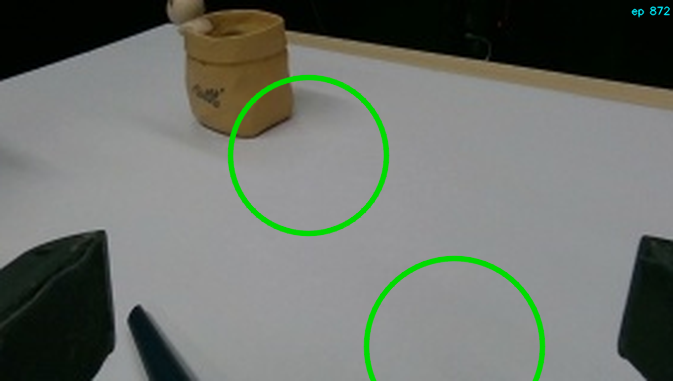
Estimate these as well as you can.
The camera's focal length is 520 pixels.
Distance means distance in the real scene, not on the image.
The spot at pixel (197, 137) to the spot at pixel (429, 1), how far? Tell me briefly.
Close to 128.2 centimeters.

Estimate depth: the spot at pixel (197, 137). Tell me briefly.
Close to 39.5 centimeters.

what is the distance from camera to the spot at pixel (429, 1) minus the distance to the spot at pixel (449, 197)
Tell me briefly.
Looks like 121.1 centimeters.

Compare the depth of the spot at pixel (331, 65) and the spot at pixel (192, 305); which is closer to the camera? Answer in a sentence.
It looks like the spot at pixel (192, 305) is nearer.

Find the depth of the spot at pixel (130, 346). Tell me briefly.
Maybe 22.8 centimeters.

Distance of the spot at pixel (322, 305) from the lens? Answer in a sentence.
It's 24.2 centimeters away.

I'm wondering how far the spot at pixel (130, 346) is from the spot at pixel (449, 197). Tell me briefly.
Around 18.8 centimeters.

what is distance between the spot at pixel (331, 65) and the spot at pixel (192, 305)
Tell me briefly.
31.2 centimeters

